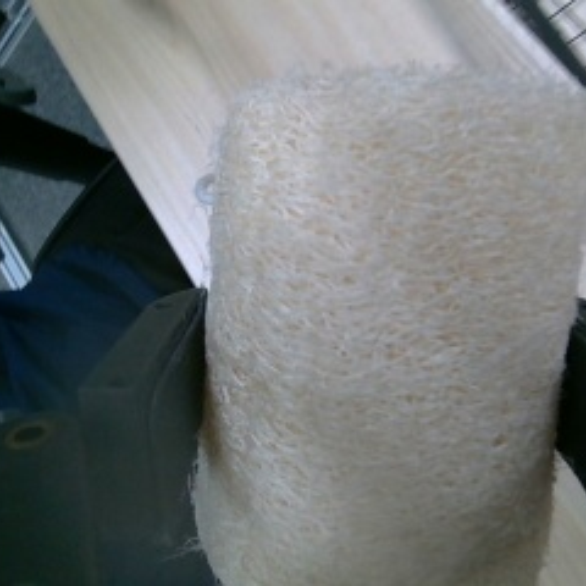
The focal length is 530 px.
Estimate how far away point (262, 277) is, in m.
0.071
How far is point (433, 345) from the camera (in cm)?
6.9
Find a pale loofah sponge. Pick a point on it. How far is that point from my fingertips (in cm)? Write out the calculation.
Where the fingertips would meet: at (363, 323), depth: about 11.2 cm
Pale loofah sponge: at (404, 177), depth: about 6.4 cm
Forward = object depth - fingertip depth = 6.4 - 11.2 = -4.8 cm
Right of the fingertips: about 0.1 cm
Down from the fingertips: about -2.0 cm
Total distance = sqrt(forward^2 + right^2 + down^2) = sqrt((-4.8)^2 + 0.1^2 + (-2.0)^2) = 5.2 cm
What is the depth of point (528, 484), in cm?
7.8
